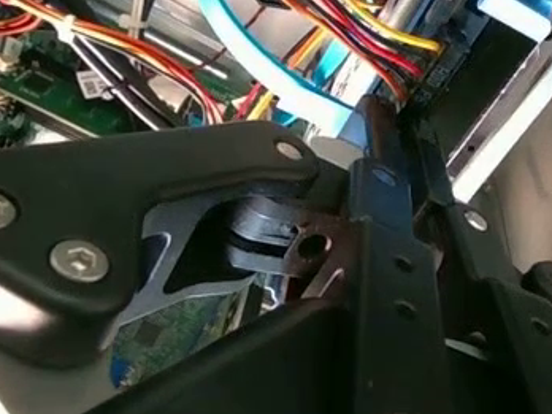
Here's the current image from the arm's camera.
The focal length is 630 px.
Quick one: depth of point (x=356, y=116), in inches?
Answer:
5.8 in
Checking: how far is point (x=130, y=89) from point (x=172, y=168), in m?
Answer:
0.168 m
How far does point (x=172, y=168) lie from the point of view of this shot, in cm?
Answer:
9.7 cm
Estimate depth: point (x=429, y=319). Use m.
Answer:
0.084 m
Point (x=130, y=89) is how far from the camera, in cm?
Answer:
25.5 cm
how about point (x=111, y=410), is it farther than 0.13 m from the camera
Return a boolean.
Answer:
false
